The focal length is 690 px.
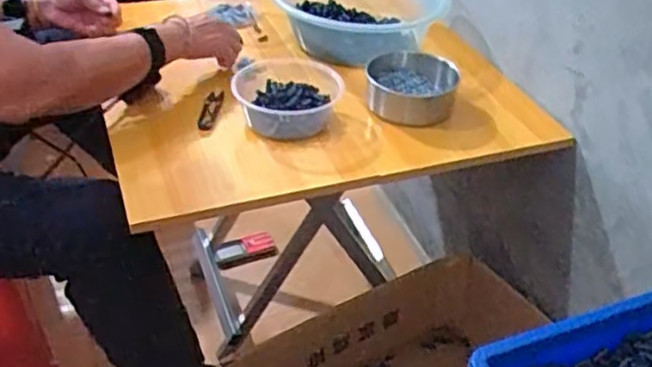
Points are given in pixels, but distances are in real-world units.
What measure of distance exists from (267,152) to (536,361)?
48.9cm

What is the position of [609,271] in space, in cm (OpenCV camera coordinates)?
(39.2, 12.2, 93.4)

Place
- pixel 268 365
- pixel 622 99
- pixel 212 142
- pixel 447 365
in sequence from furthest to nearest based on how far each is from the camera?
1. pixel 447 365
2. pixel 268 365
3. pixel 212 142
4. pixel 622 99

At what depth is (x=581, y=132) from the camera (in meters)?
0.96

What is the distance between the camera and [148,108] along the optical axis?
3.318 ft

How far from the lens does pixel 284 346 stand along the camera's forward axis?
3.548 feet

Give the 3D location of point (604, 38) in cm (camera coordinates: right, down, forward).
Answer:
(37.2, -19.4, 90.0)

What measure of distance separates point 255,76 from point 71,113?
26.2 cm

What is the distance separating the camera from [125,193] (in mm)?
864

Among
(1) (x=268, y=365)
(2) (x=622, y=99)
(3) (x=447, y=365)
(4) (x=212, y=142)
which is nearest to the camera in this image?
(2) (x=622, y=99)

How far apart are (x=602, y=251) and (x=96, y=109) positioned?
731 millimetres

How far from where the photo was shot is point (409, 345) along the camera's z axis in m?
1.21

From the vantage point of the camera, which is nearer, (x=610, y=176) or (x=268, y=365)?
(x=610, y=176)

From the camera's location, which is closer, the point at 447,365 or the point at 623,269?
the point at 623,269

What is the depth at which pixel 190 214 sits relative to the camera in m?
0.83

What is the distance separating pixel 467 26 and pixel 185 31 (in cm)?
53.2

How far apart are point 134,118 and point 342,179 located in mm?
340

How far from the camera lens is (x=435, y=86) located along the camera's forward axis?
103.4 cm

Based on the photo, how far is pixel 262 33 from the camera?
120.5 cm

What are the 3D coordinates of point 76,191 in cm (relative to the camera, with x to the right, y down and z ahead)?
(-33.7, 1.1, 95.8)

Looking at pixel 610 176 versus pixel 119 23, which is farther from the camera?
pixel 119 23

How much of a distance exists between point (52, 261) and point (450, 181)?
31.66 inches

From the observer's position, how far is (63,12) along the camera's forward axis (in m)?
1.18
